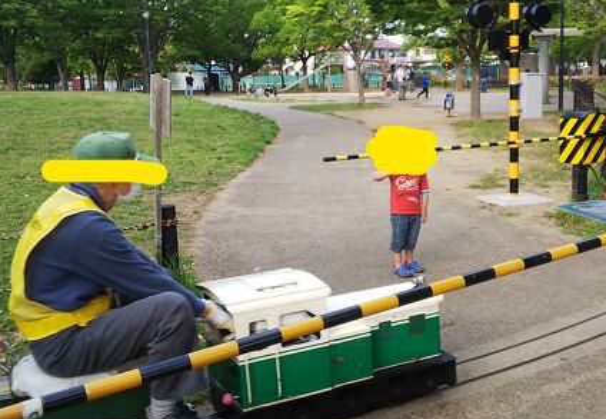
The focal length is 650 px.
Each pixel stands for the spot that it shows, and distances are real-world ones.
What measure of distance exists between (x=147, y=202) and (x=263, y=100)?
29.8m

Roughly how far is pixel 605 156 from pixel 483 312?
6.08m

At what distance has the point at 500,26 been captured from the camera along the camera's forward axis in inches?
733

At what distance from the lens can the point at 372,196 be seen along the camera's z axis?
10.7m

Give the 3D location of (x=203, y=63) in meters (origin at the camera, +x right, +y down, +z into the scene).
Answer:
(-8.97, -13.19, 58.22)

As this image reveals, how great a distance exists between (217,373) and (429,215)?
606 cm

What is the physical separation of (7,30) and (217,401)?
3762cm

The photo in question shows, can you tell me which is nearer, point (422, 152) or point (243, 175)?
point (422, 152)

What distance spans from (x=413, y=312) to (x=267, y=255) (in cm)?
361

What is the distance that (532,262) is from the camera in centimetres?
374

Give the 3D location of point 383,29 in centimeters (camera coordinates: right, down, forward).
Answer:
(274, -609, 2162)

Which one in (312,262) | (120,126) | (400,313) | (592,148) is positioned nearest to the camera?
(400,313)

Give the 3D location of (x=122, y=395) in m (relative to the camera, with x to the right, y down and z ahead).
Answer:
(-0.92, 0.95, 3.36)

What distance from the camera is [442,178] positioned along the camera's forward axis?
12473mm

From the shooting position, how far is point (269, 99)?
4100 cm

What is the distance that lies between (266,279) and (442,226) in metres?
5.20

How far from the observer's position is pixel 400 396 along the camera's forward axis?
4072mm

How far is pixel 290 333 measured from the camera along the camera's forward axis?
9.45ft

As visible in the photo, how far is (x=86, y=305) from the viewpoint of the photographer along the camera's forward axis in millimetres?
3092

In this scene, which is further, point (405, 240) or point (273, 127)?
point (273, 127)

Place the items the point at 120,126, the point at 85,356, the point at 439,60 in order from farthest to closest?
1. the point at 439,60
2. the point at 120,126
3. the point at 85,356

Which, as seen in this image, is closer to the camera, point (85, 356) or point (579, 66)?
point (85, 356)

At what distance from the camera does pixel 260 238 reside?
26.9 ft
